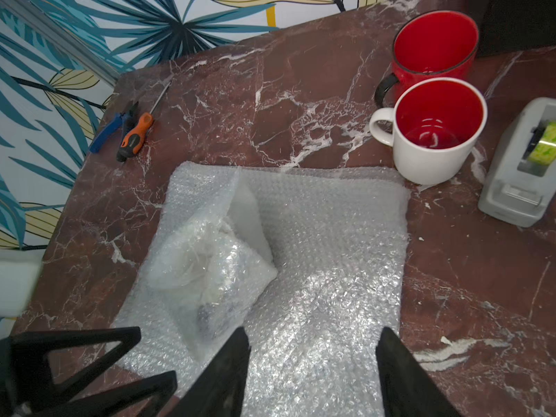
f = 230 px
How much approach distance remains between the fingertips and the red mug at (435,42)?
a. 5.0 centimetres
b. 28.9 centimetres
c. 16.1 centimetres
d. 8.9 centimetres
b
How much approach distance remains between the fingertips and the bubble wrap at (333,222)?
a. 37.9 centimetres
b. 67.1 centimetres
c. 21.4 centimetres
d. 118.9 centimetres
c
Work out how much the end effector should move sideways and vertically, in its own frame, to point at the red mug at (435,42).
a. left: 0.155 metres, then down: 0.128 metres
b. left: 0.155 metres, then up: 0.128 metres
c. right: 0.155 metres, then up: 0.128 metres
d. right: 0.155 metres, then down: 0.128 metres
c
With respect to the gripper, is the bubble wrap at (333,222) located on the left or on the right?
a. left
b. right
b
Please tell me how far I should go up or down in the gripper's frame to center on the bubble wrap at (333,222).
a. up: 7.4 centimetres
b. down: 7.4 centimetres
b
